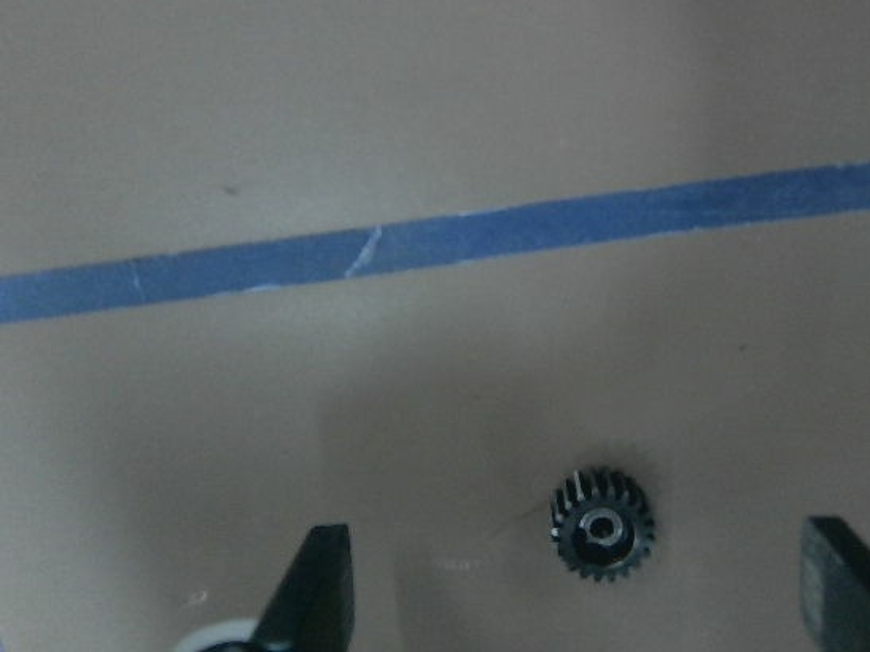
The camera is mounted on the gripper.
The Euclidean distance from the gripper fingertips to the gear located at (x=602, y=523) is 8 mm.
